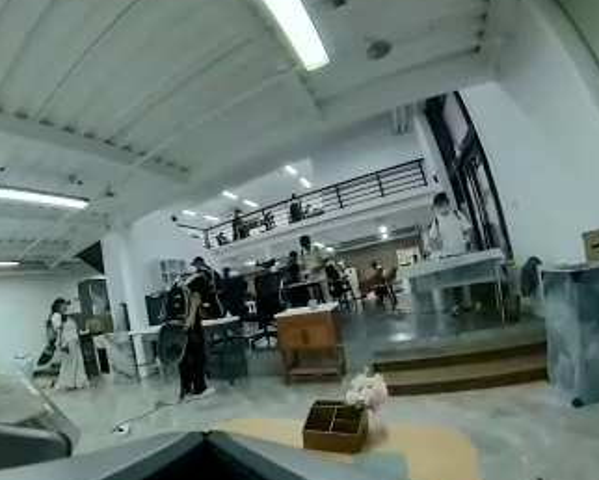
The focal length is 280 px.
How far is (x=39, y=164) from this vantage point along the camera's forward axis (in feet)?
7.020

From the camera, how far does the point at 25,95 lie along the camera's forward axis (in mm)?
1384

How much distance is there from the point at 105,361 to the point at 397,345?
4.006m

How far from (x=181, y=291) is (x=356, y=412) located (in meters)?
2.170

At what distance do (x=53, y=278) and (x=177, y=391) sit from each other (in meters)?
4.041

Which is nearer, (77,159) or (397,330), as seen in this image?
(77,159)

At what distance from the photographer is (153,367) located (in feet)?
11.435

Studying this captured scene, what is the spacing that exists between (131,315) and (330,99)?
385.9 centimetres

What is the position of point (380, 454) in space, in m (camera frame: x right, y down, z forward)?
(0.273, 0.589, 0.688)

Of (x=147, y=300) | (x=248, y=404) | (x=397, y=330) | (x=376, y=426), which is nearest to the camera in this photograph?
(x=376, y=426)

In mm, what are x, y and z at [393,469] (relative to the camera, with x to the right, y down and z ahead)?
(291, 576, 613)

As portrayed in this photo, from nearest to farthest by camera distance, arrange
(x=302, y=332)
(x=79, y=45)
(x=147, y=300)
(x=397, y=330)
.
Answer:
(x=79, y=45), (x=302, y=332), (x=397, y=330), (x=147, y=300)

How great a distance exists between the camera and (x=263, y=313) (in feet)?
12.139

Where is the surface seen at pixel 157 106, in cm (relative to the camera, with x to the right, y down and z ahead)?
(-115.4, -122.3, 220.1)

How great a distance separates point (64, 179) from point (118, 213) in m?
1.311

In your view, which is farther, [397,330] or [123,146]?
[397,330]

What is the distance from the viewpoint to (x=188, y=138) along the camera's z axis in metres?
2.821

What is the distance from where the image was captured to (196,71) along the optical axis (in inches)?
78.75

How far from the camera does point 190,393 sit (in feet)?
8.265

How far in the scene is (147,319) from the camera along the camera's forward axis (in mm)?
3787

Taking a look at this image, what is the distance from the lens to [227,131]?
2.938 meters

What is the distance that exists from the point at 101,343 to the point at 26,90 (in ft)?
11.488
